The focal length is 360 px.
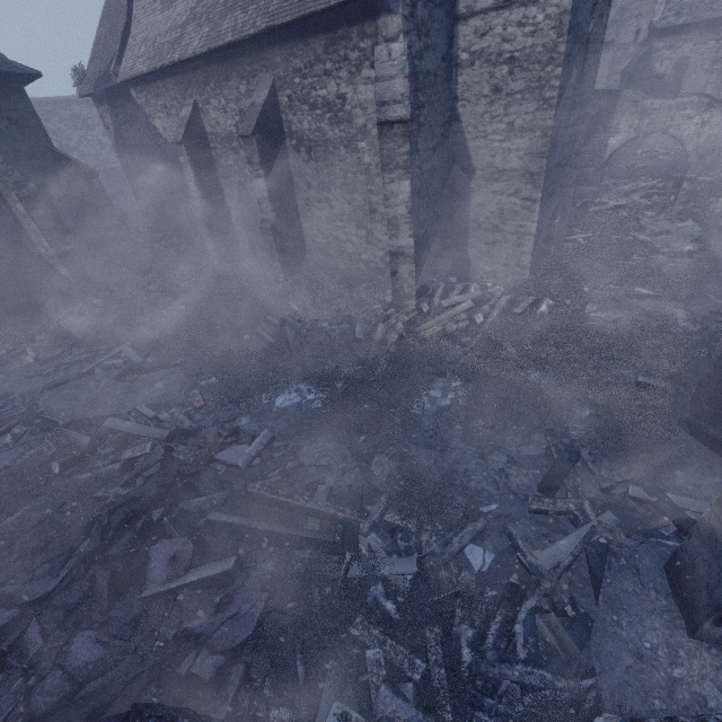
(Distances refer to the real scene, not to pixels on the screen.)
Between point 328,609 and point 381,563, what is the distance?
86cm

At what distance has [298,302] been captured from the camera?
11.5m

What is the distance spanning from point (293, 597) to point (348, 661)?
0.87 meters

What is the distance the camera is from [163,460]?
622 centimetres

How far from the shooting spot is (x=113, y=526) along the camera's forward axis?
502cm

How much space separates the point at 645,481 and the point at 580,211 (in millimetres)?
14341

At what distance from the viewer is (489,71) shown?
8.79 m

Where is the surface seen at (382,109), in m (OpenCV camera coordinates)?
(0.44, -5.02, 7.23)

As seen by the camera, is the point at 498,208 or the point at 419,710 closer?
the point at 419,710

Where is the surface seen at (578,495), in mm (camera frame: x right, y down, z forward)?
(3114, 1933, 5176)

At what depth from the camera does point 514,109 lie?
885 centimetres

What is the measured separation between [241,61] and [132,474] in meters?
11.4

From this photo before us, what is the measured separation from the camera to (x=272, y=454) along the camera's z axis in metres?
6.59

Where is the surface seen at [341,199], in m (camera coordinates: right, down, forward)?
(-0.58, -4.76, 10.62)

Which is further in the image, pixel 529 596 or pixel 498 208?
pixel 498 208

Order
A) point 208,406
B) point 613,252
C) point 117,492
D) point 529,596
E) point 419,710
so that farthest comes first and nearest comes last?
point 613,252, point 208,406, point 117,492, point 529,596, point 419,710

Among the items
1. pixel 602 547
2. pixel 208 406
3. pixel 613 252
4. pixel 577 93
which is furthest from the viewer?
pixel 613 252

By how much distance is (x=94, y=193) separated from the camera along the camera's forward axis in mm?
14688

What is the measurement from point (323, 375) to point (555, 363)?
479 cm

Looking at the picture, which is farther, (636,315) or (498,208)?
(498,208)

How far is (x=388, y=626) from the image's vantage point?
13.3 ft

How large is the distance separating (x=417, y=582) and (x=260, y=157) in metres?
11.1

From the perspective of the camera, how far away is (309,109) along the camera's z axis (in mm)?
9766
